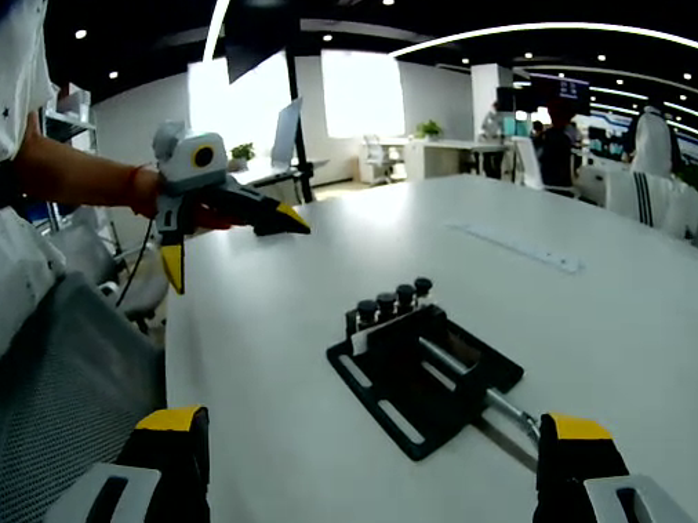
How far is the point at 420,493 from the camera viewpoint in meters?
0.150

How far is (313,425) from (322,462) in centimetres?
3.7

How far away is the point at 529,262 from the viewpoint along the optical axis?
1.387 feet

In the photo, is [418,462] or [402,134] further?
[402,134]

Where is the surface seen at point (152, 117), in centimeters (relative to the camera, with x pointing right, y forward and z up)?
(-286.2, 317.0, 210.4)

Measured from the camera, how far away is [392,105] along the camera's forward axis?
491.7 cm

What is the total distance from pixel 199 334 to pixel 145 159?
435.9cm

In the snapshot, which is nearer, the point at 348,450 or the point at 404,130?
the point at 348,450

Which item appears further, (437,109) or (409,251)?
(437,109)

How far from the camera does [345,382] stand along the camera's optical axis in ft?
0.835

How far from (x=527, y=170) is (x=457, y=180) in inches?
54.67

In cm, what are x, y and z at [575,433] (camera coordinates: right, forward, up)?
(7.3, 6.2, -5.6)

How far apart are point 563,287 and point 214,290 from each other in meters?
0.547

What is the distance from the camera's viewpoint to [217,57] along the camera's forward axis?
325.7 centimetres

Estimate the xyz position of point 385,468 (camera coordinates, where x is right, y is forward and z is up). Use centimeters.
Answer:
(2.4, 17.3, -14.9)

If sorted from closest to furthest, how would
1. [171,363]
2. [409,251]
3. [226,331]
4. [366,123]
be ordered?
[171,363] < [226,331] < [409,251] < [366,123]

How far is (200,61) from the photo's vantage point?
10.414 ft

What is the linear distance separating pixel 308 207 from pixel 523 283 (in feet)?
2.084

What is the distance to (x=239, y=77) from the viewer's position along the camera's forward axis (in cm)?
95.7

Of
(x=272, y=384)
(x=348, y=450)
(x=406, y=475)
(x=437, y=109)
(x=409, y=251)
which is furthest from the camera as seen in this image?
(x=437, y=109)

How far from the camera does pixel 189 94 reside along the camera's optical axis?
331.2 centimetres

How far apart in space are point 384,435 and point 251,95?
154.76 inches

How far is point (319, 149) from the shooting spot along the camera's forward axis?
184.84 inches
